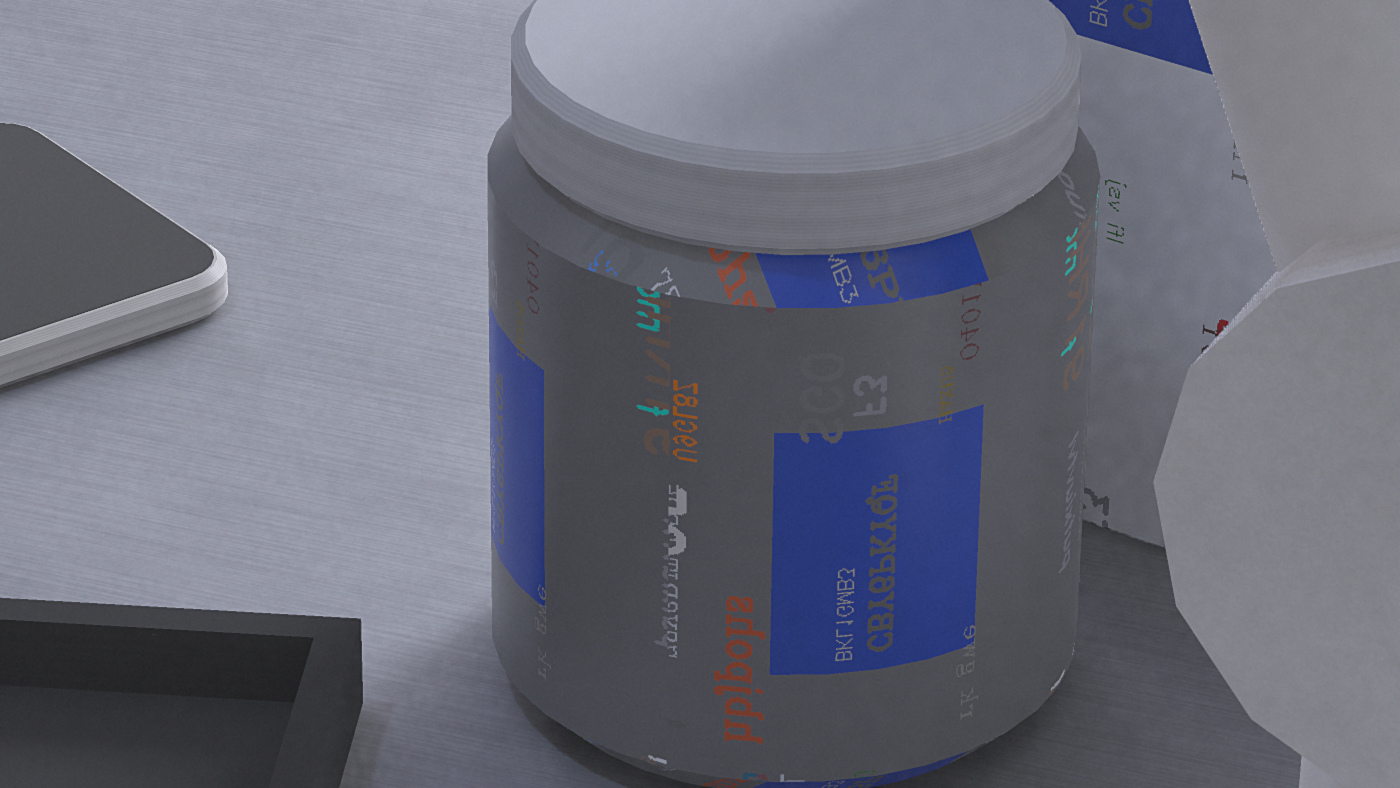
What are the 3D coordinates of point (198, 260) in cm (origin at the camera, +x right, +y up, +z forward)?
(-8.1, 2.2, 85.6)

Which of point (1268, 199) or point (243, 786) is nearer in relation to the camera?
point (1268, 199)

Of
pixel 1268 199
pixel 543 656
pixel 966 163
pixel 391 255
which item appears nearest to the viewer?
pixel 1268 199

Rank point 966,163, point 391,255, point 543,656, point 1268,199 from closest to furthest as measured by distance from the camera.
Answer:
point 1268,199 → point 966,163 → point 543,656 → point 391,255

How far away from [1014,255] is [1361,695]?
136 millimetres

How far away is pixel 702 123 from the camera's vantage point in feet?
2.274

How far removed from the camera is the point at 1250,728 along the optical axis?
751mm

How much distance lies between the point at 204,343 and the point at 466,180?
0.072 metres

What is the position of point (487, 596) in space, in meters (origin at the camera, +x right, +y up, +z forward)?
(-0.031, -0.030, 0.780)

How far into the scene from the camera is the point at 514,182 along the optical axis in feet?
2.350

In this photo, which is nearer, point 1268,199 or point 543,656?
point 1268,199

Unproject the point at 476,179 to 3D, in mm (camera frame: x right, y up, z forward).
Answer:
(-38, 37, 901)

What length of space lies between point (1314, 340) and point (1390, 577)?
29 mm

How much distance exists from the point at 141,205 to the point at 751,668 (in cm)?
19.7

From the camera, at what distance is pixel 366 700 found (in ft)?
2.477

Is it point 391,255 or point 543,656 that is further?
point 391,255

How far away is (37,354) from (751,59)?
172mm

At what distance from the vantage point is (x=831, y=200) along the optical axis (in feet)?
2.254

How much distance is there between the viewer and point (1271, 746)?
29.39 inches

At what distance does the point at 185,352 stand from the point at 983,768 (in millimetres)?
172

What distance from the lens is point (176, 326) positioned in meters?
0.851

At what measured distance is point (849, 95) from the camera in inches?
27.60

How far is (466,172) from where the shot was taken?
903mm
